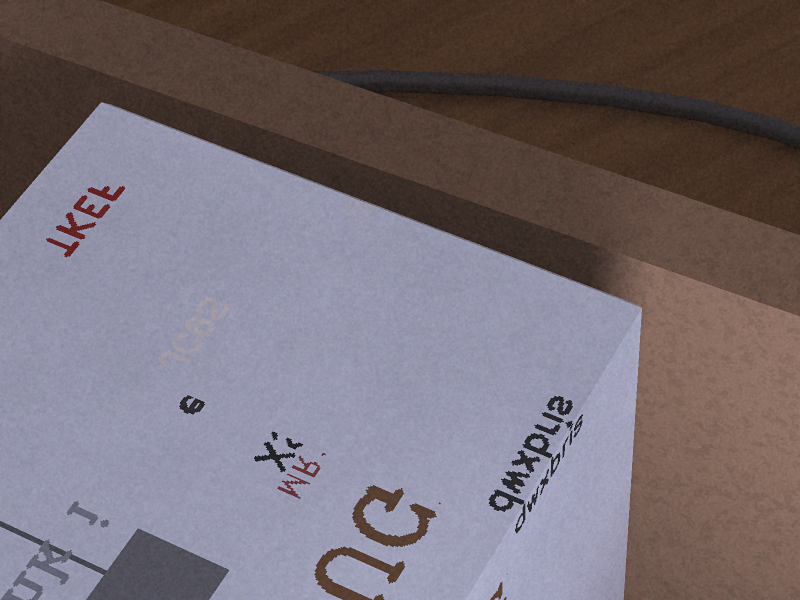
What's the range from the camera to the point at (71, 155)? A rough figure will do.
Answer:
244 mm.
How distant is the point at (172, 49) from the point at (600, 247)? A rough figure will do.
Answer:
65 mm.
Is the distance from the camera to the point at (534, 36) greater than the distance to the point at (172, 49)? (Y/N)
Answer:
Y.
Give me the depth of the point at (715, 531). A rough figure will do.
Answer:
280 mm.
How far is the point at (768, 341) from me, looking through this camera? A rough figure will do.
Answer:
253 mm.
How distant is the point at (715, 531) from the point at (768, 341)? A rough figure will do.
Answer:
37 mm.
